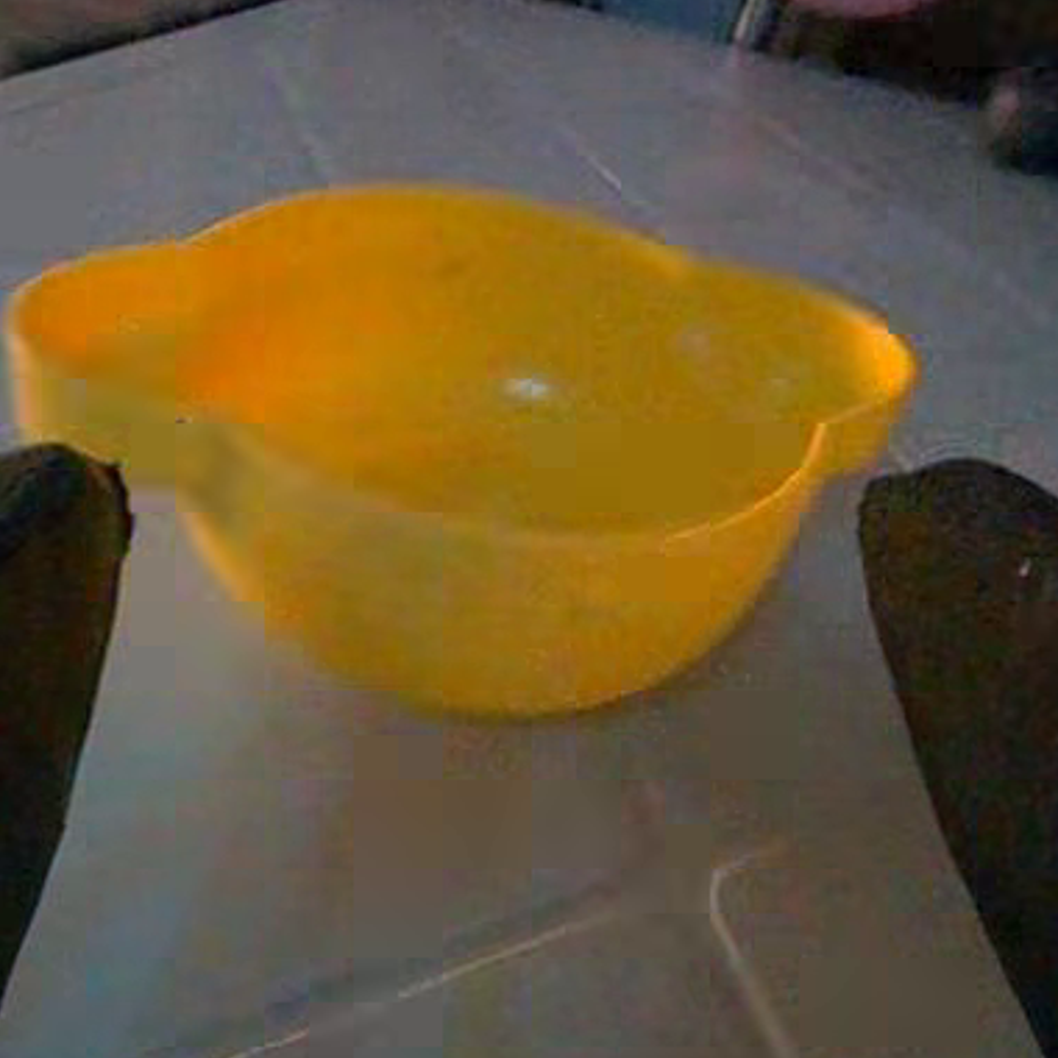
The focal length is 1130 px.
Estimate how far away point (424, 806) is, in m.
0.16
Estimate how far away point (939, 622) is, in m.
0.09
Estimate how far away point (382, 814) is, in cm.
15.5
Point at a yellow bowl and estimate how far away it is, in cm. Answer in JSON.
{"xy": [502, 446], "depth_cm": 22.6}
